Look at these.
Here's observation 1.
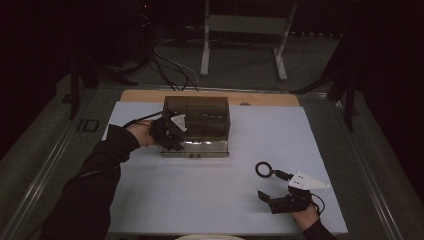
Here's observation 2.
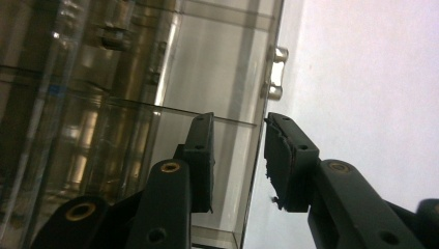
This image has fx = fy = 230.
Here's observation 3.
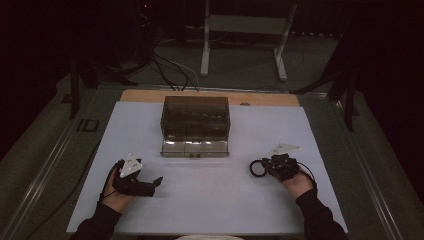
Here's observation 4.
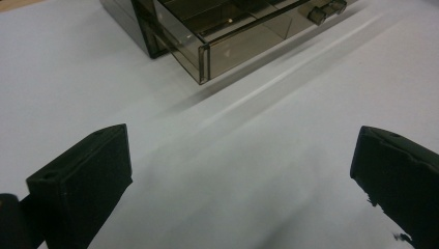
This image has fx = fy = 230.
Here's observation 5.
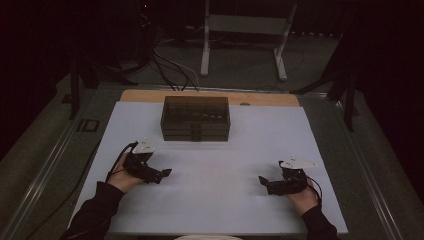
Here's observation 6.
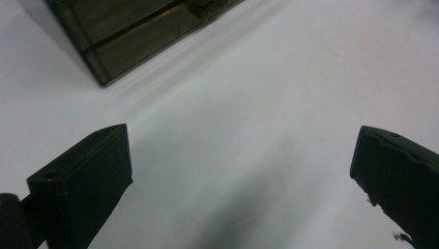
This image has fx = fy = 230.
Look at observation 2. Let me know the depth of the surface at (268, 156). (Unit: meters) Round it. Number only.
0.10
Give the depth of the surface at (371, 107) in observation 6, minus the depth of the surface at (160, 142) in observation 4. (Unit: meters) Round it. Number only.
0.03
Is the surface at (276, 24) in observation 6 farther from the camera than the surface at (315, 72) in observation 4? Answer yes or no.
yes
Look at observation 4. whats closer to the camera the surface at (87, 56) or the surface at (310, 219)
surface at (310, 219)
